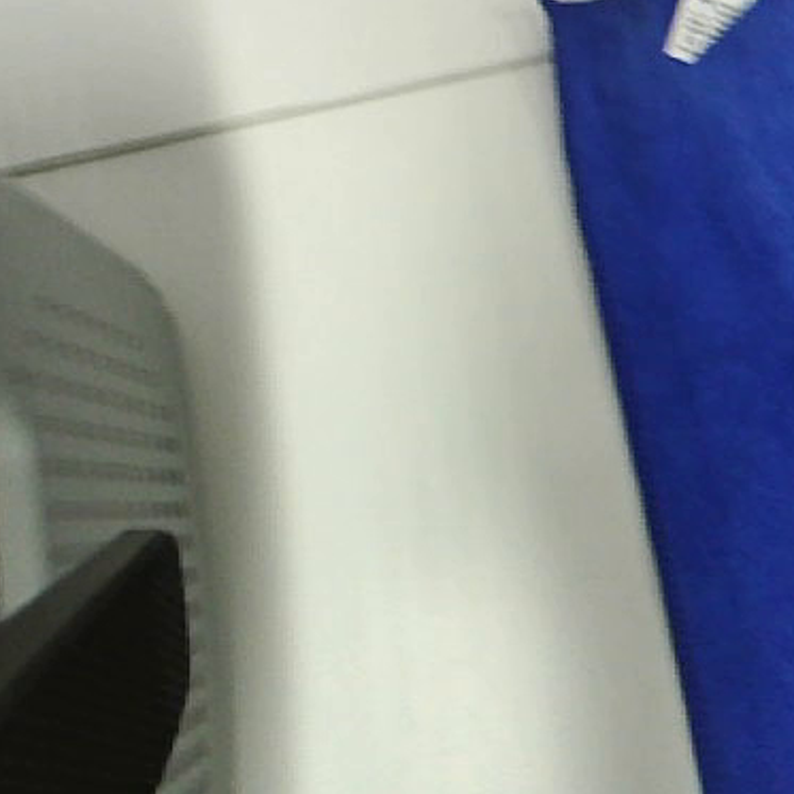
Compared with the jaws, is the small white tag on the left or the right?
right

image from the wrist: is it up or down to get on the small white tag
up

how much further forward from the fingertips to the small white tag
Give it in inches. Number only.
12.2

